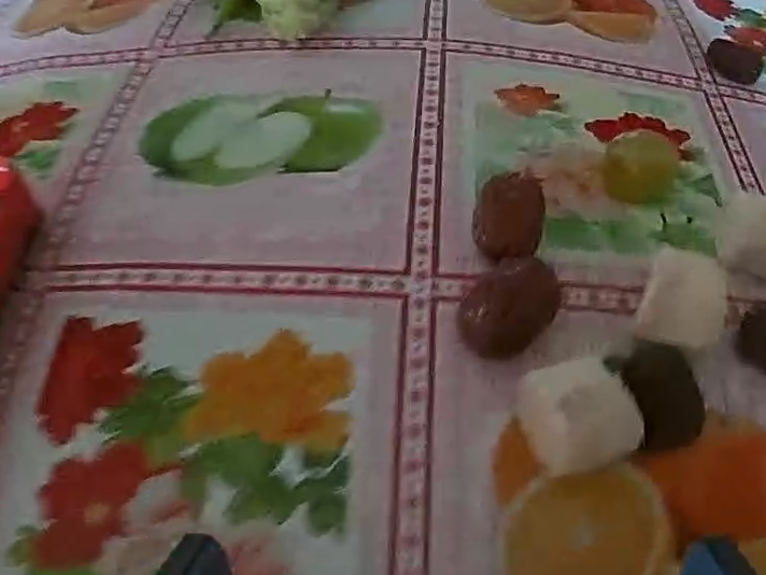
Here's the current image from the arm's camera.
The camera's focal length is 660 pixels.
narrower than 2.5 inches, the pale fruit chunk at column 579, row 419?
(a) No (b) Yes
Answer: b
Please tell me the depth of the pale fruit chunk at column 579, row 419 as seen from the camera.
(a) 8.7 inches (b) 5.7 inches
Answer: b
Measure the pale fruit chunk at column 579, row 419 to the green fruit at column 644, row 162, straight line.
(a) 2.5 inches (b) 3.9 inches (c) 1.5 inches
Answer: b
